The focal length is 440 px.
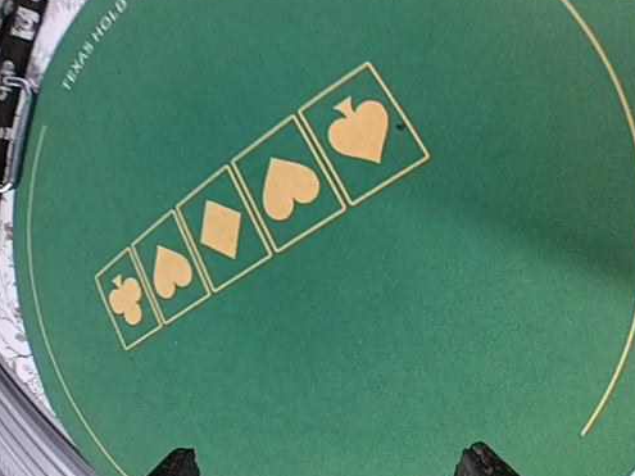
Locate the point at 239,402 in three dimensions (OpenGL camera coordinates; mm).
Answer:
(-44, -91, -229)

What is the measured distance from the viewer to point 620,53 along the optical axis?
0.485ft

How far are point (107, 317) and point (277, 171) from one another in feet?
0.531

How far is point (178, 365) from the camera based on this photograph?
24.6 centimetres

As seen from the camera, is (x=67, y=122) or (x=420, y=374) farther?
(x=67, y=122)

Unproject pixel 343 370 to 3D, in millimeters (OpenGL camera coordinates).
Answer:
(12, -63, -204)

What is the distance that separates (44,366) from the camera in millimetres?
313

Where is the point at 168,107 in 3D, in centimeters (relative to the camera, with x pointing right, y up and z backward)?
(-9.0, 7.9, -24.5)

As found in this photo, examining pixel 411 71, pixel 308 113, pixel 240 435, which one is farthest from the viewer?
pixel 240 435

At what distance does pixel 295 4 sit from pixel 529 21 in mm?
119

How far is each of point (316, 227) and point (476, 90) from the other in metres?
0.098

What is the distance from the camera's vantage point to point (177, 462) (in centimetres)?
8.3

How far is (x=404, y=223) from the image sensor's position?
191 mm

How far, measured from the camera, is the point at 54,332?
0.990 ft

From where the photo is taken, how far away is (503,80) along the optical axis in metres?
0.171

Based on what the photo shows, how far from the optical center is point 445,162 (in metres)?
0.183

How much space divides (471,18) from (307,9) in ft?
0.278

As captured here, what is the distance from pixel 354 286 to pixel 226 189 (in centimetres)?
8.6

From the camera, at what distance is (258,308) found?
22.2 cm

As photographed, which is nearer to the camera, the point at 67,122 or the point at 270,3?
the point at 270,3

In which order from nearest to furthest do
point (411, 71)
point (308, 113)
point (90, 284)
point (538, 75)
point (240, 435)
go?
point (538, 75)
point (411, 71)
point (308, 113)
point (240, 435)
point (90, 284)

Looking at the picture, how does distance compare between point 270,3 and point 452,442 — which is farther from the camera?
point 270,3

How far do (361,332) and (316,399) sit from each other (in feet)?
0.144
